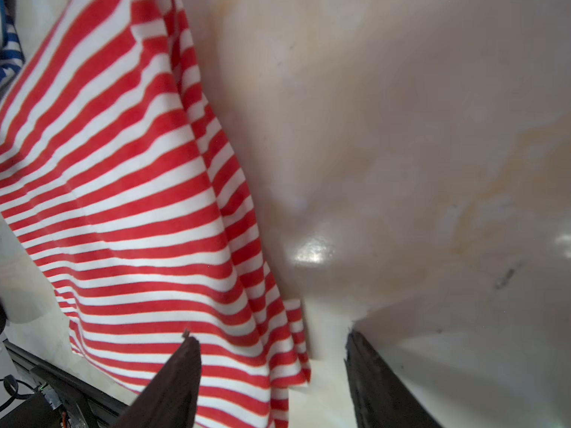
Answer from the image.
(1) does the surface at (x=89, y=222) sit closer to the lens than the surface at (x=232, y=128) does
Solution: No.
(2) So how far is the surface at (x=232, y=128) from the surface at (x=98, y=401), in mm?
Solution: Close to 378 mm.
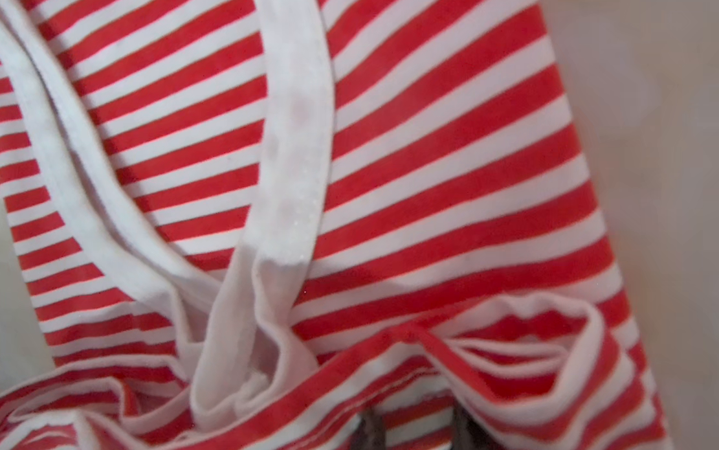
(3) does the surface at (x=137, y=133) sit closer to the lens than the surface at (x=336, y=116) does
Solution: No.
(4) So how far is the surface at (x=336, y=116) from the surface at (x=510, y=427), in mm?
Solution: Close to 66 mm.
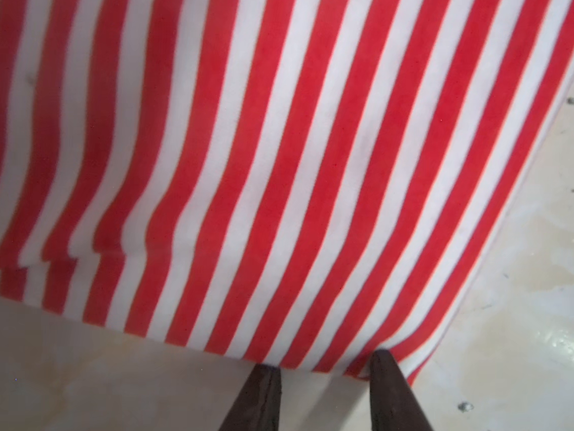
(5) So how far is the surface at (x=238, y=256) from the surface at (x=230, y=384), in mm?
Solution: Close to 39 mm.
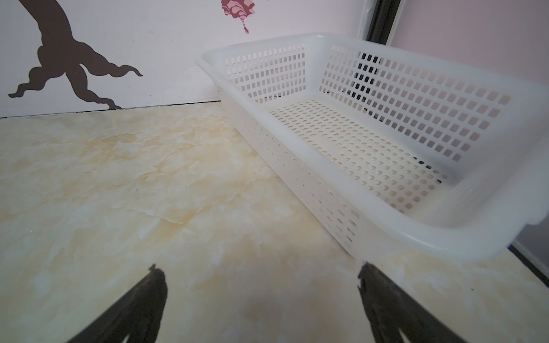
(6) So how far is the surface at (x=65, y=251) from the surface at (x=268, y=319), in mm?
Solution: Close to 203 mm.
